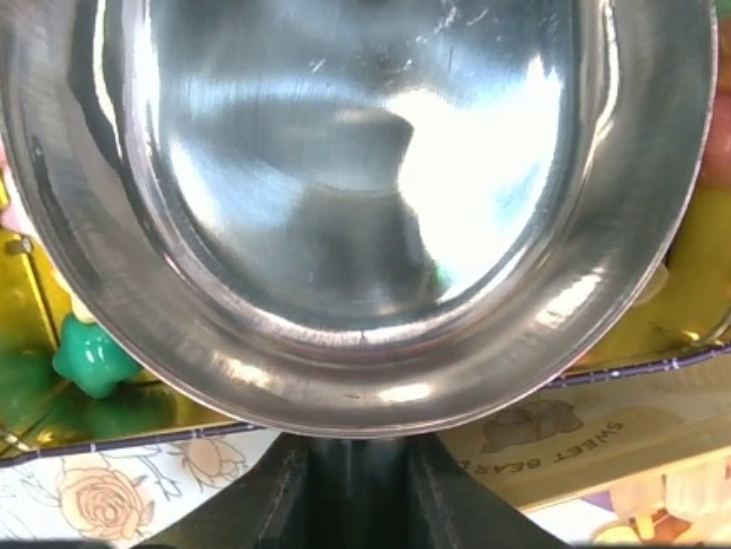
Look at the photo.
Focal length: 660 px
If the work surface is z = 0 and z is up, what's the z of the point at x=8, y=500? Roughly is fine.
0 mm
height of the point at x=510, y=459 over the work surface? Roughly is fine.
39 mm
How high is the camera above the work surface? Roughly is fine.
179 mm
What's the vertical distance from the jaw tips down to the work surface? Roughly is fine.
43 mm
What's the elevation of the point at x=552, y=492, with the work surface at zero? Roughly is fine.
55 mm
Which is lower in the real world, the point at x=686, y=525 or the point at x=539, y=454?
The point at x=686, y=525
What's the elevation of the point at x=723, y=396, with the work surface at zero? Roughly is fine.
37 mm
